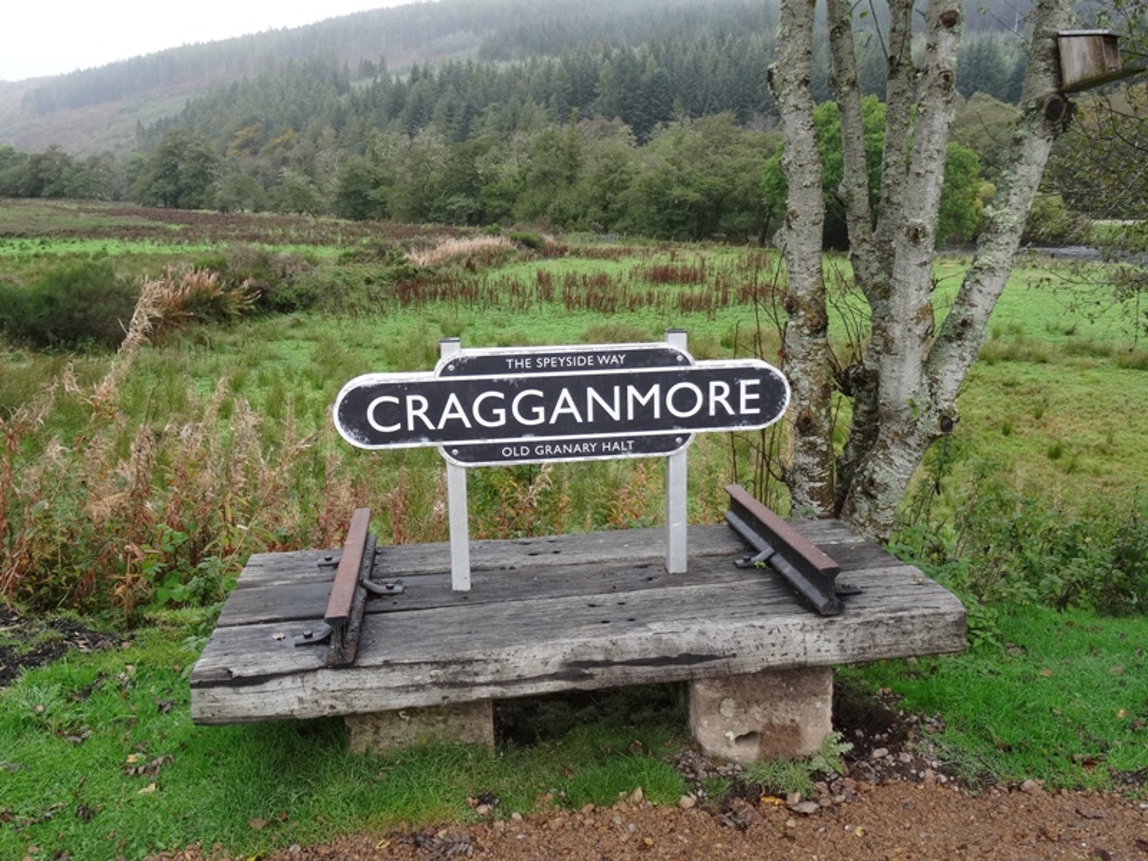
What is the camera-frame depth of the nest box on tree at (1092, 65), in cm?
318.9
